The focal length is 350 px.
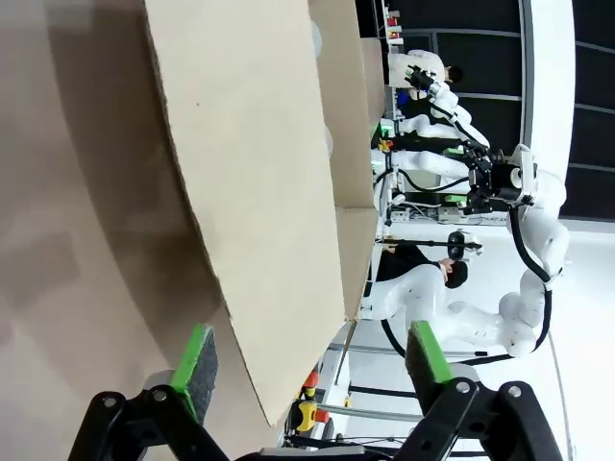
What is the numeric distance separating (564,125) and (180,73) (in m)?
4.834

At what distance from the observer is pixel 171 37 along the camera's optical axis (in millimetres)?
115

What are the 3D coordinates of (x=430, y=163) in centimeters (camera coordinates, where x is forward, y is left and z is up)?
(192.1, -72.3, 41.9)

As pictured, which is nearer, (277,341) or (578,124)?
(277,341)

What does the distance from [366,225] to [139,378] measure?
35.8 cm

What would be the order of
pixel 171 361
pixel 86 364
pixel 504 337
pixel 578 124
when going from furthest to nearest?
pixel 578 124 > pixel 504 337 > pixel 171 361 > pixel 86 364

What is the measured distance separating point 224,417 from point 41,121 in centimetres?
29.4

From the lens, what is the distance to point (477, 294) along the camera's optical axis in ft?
12.082

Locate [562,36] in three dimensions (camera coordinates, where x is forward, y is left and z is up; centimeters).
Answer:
(284.4, -304.1, 236.3)

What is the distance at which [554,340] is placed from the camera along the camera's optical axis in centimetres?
270.4

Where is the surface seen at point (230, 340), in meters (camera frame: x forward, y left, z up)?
(0.318, 0.073, -0.100)

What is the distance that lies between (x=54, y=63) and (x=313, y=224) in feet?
0.628

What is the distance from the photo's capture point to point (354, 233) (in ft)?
1.523

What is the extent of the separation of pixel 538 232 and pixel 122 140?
2.462 feet

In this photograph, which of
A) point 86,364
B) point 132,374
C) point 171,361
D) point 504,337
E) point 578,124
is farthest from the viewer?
point 578,124

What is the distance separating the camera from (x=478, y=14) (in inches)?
129.83

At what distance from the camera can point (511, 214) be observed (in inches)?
26.59

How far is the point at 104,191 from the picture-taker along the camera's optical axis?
178 millimetres

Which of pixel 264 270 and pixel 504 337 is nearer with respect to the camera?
pixel 264 270

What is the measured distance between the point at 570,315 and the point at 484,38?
3.361m

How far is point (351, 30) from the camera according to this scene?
402 mm

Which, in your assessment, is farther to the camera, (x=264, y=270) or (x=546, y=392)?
(x=546, y=392)

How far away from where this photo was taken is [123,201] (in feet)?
0.632
